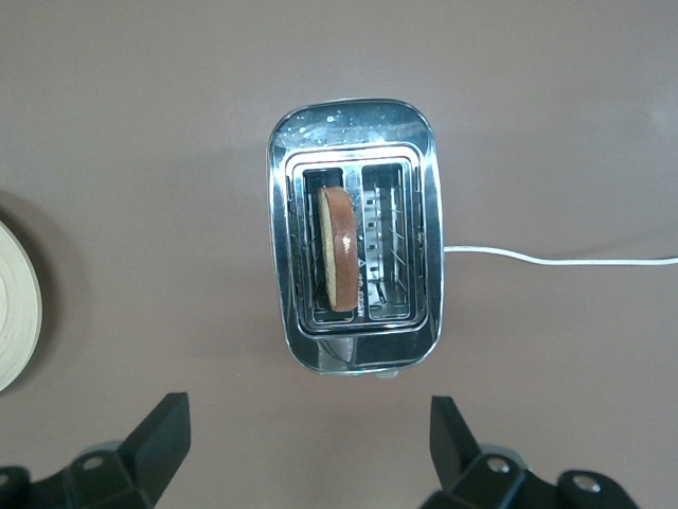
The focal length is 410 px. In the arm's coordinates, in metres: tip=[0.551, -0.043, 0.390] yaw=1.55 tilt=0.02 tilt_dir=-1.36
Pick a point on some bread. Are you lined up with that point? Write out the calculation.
Bread: pixel (337, 222)
Where the gripper would land: (330, 299)
Offset right in the picture ≈ 0.008 m
Offset up in the picture ≈ 0.067 m
Picture right, in the arm's axes = (cos(yaw), sin(yaw)) = (cos(1.55), sin(1.55)) = (0.021, 1.000)
Picture up, in the arm's axes = (-sin(yaw), cos(yaw)) = (-1.000, 0.021)
Move = offset right × picture right + offset up × picture up = 0.008 × (0.021, 1.000) + 0.067 × (-1.000, 0.021) = (-0.067, 0.009) m
Target = tip + move = (0.551, -0.043) + (-0.067, 0.009) = (0.484, -0.034) m
Distance to move = √((-0.067)² + 0.009²) = 0.068 m
Lined up (within 0.02 m)? 0.068 ≥ 0.02, so no
